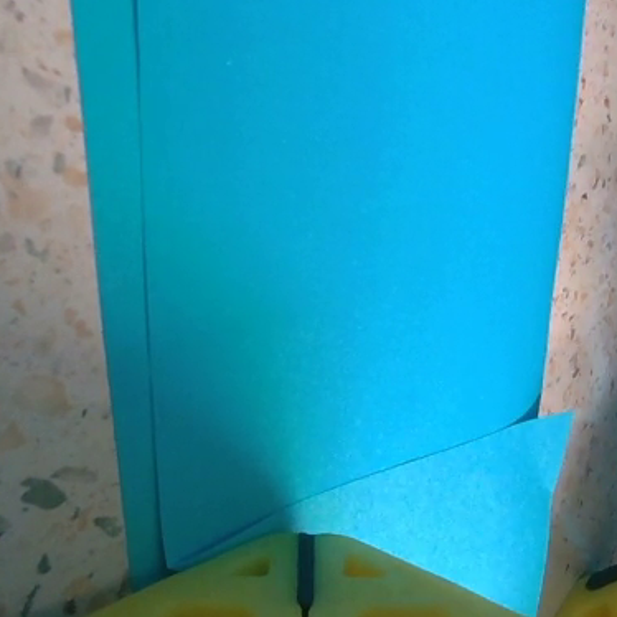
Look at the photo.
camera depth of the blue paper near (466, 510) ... 12.9 centimeters
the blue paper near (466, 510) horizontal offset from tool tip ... Right 3.2 centimeters
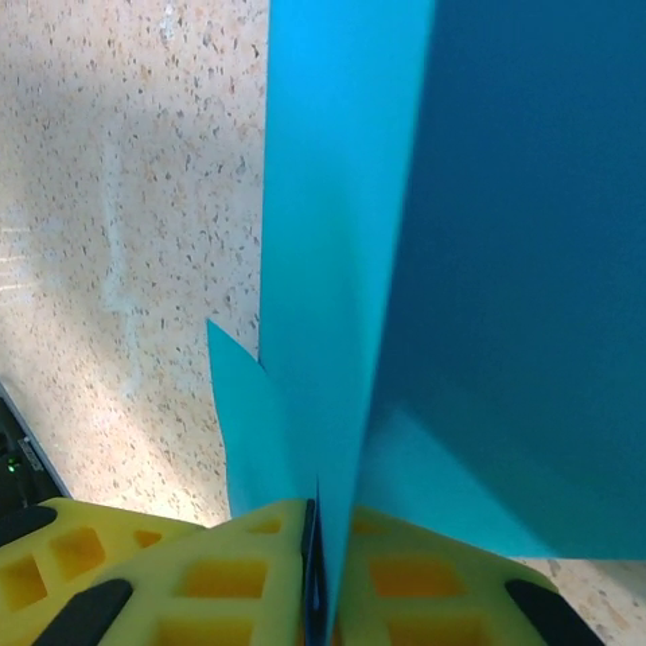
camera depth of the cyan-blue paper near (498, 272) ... 9.2 centimeters
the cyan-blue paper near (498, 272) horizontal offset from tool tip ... Right 3.2 centimeters
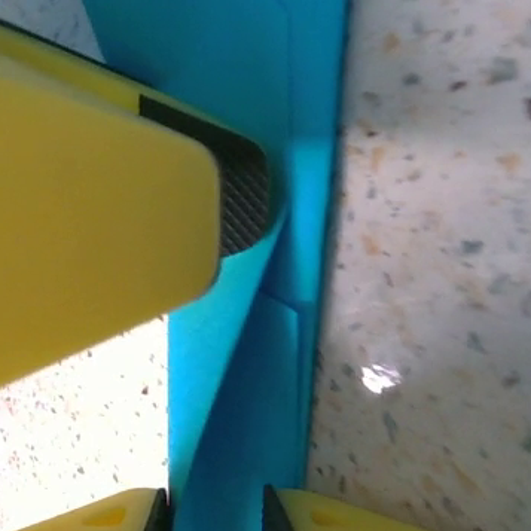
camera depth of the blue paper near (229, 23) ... 9.4 centimeters
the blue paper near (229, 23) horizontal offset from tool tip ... Right 0.2 centimeters
